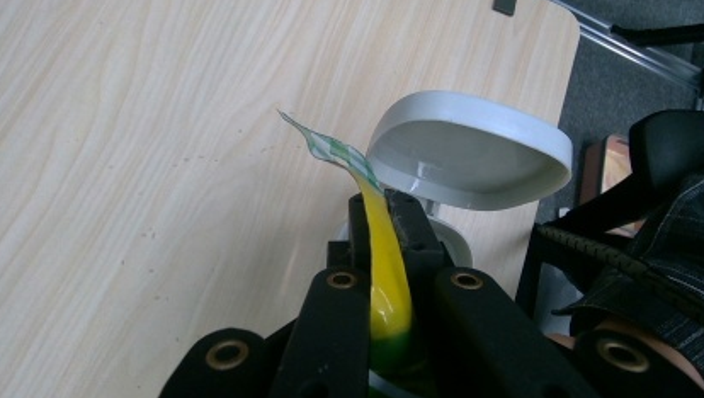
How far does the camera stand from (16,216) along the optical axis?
0.25 metres

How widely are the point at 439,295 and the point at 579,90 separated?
4.346 ft

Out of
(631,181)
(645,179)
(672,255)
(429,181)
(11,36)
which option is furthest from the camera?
(631,181)

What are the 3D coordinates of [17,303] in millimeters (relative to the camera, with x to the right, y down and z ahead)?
(-222, 70, 242)

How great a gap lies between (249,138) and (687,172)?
375mm

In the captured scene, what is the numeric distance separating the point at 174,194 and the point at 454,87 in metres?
0.25

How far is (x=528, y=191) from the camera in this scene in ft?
0.53

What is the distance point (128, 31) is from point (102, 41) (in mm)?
21

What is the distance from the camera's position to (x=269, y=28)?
0.31 metres

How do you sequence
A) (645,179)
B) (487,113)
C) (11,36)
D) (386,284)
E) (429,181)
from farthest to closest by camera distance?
(645,179), (11,36), (429,181), (487,113), (386,284)

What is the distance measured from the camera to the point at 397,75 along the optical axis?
0.32 meters

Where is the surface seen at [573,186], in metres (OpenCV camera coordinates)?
(0.653, -0.037, 1.087)

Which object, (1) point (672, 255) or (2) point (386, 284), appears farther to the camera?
(1) point (672, 255)

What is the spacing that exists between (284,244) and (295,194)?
1.53 inches

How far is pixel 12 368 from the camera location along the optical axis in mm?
235

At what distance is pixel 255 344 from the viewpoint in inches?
2.32

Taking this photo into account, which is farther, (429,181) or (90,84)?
(90,84)

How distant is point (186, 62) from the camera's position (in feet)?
0.96

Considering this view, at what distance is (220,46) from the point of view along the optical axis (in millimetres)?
300

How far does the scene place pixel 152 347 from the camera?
0.821 feet

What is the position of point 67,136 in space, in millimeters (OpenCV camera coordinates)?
(-210, -46, 267)

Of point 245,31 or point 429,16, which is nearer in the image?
point 245,31
